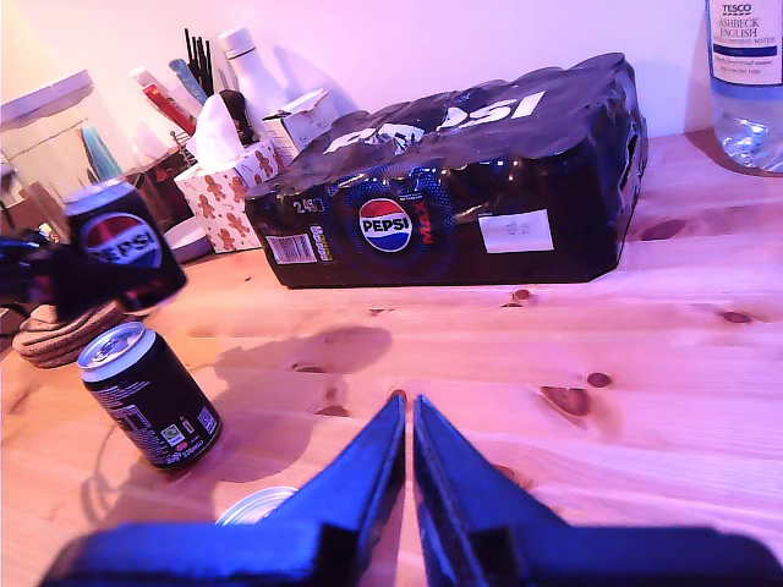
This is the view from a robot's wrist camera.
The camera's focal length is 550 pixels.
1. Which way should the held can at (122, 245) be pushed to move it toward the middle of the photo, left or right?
right
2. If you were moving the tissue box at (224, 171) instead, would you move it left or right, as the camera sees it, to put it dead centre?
right
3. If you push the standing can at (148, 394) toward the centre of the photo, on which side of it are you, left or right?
left
